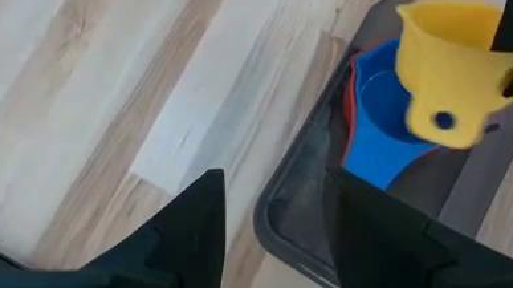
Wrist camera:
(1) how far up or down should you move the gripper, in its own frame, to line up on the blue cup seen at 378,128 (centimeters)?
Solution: Go 5.5 cm down.
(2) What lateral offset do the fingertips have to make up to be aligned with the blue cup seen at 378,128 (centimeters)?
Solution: From here, 8.8 cm right.
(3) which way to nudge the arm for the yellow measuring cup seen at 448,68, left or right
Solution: The yellow measuring cup seen at 448,68? right.
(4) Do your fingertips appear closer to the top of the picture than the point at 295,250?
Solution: Yes.
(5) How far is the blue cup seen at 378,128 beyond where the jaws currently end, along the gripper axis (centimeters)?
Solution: The blue cup seen at 378,128 is 17.6 cm ahead.
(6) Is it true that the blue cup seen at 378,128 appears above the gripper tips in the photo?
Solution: Yes.
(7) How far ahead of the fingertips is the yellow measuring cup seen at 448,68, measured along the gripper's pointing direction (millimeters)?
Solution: Roughly 126 mm ahead of the tips.
